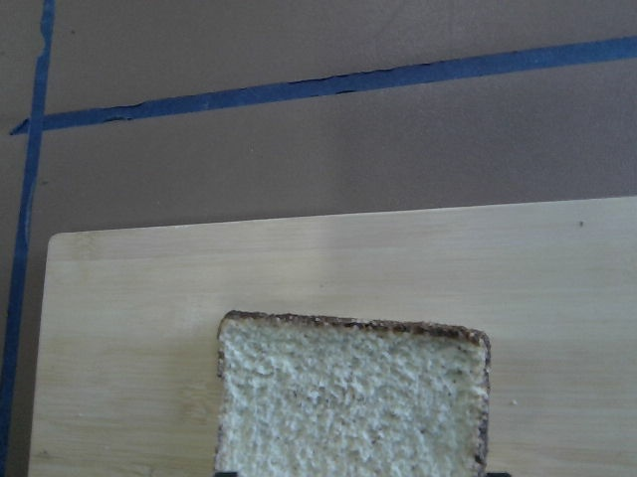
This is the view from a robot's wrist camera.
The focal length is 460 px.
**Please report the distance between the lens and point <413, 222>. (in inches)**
8.0 inches.

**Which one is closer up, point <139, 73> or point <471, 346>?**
Point <471, 346>.

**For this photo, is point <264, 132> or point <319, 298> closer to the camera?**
Point <319, 298>.

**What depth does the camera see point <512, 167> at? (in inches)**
8.1 inches.

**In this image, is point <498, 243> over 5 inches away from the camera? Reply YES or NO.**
YES.

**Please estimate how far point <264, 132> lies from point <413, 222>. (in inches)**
3.7 inches.

